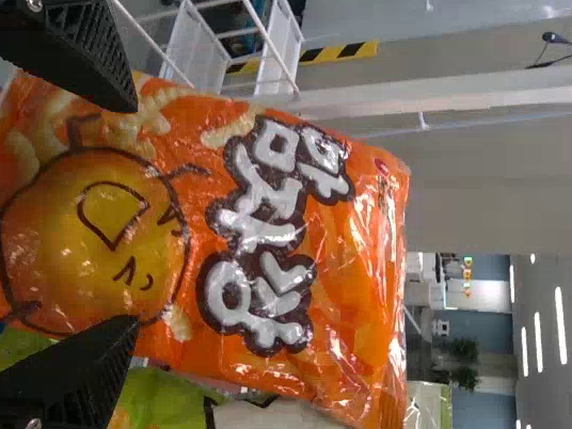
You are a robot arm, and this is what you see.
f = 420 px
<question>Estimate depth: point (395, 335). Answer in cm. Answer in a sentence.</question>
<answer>It's about 20.5 cm away.</answer>
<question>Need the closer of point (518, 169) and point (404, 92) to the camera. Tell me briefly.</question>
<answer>Point (404, 92), it seems.</answer>
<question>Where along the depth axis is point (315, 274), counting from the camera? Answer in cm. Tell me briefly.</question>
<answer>About 19.6 cm.</answer>
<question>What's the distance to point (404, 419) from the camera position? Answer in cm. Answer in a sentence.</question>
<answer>Point (404, 419) sits about 19.2 cm away.</answer>
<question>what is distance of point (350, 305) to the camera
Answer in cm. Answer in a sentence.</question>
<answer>I'd estimate 19.5 cm.</answer>
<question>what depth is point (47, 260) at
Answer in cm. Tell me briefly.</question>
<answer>Close to 17.1 cm.</answer>
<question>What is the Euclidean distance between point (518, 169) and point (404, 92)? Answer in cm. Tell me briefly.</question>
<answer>Approximately 125.3 cm.</answer>
